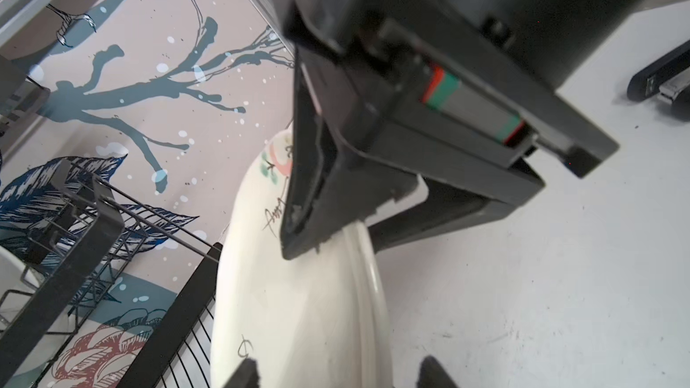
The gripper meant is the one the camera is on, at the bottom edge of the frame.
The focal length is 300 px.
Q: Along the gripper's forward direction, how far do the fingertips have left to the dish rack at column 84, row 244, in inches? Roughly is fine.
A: 4 inches along the approach axis.
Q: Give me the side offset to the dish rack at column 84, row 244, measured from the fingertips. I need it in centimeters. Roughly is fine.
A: 16 centimeters to the left to line up with the dish rack at column 84, row 244.
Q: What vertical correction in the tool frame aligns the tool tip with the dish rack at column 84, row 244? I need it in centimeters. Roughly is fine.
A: The gripper's vertical error to the dish rack at column 84, row 244, expressed in its own frame, is 2 centimeters down.
